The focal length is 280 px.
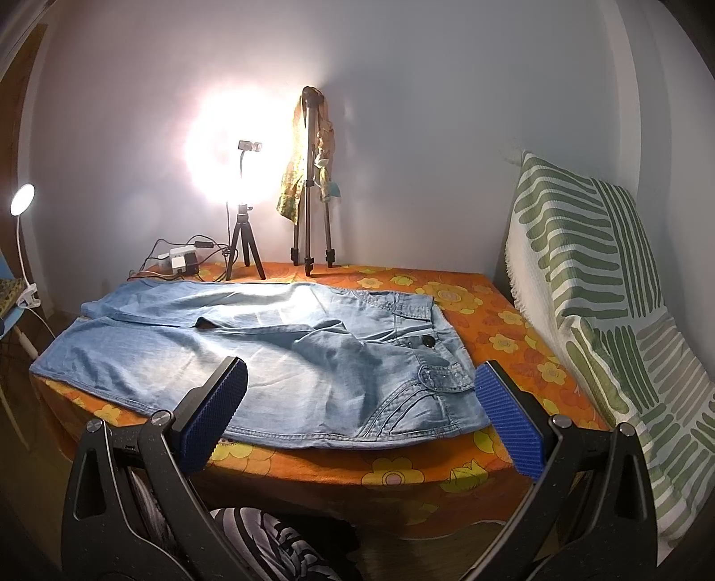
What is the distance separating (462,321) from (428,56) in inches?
28.72

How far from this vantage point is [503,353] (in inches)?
18.98

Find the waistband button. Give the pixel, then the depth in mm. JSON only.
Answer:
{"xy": [428, 342], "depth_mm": 474}

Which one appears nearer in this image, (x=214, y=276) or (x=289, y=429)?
(x=289, y=429)

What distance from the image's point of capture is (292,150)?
2.180 ft

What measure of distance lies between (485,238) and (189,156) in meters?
0.98

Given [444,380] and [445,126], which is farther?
[445,126]

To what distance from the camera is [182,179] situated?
706 mm

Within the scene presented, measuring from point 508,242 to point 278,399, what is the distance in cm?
73.6

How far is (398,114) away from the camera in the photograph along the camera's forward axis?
0.66 metres

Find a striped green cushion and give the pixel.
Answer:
(603, 291)

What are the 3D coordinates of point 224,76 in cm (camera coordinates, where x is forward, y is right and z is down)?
(57.6, -40.1, -61.5)

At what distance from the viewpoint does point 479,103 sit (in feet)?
2.06

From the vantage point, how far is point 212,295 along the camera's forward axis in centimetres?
58.7

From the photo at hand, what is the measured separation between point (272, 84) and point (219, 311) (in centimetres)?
62.7

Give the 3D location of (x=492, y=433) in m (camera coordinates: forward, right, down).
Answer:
(0.311, 0.185, 0.209)

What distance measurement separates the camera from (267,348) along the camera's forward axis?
46.3 centimetres

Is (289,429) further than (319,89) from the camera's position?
No

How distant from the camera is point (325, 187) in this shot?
0.68 metres
